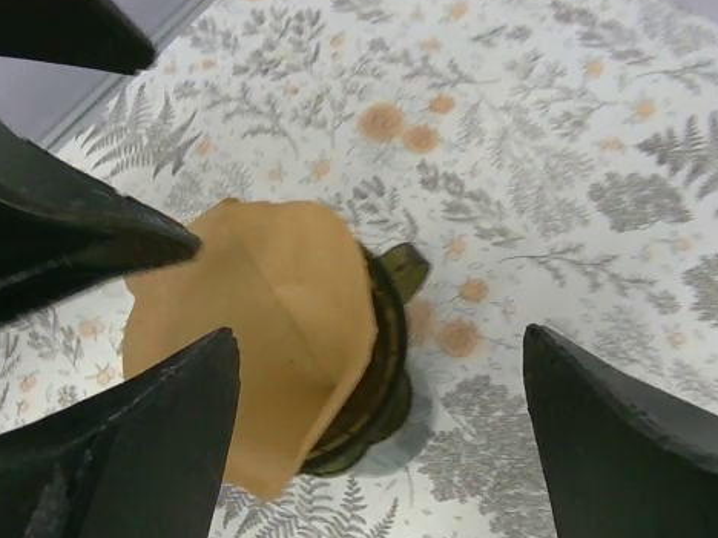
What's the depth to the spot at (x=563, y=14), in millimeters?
528 millimeters

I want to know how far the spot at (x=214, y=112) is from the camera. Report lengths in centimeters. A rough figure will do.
57 centimeters

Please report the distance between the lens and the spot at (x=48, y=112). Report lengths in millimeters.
625 millimeters

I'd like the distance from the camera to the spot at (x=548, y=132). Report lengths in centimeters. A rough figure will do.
49 centimeters

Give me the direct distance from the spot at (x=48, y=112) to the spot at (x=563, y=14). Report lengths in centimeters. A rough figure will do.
52 centimeters

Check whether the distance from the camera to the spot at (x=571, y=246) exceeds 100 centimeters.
No

